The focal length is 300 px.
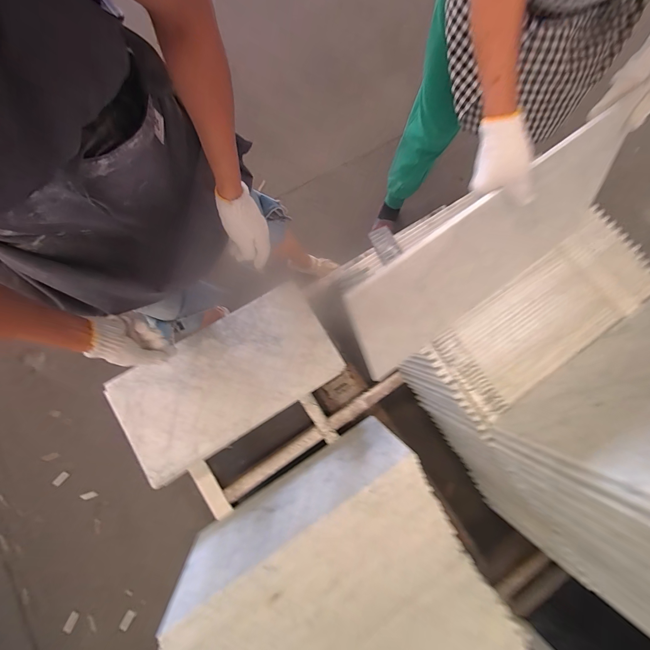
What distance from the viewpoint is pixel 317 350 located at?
874mm

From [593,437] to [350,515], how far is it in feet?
1.509

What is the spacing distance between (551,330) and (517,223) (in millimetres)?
357

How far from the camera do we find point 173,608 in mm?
616

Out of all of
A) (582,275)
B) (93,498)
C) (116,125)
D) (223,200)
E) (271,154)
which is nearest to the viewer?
(116,125)

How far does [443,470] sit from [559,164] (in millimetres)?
1045

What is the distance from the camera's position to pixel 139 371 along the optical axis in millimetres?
856

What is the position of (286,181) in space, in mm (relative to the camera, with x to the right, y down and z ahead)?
(-178, -666, 1417)

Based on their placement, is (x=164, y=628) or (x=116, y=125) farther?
(x=164, y=628)

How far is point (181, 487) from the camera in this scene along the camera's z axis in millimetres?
1049

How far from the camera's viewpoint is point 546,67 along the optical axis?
612mm

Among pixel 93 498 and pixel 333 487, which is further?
pixel 93 498

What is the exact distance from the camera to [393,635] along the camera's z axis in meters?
0.572

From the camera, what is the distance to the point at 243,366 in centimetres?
87.0

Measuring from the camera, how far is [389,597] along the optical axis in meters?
0.596

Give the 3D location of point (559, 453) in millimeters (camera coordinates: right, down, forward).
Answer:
(394, 215, 511)

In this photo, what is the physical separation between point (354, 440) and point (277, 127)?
1.412m

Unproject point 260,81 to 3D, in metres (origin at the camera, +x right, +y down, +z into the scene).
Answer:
(-0.310, -1.159, 1.452)

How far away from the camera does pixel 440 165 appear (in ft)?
4.313

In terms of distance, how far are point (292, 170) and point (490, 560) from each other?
1.667m

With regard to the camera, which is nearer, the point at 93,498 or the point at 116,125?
the point at 116,125

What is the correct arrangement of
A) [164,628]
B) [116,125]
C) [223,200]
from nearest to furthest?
[116,125] → [223,200] → [164,628]

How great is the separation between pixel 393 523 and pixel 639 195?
1942mm
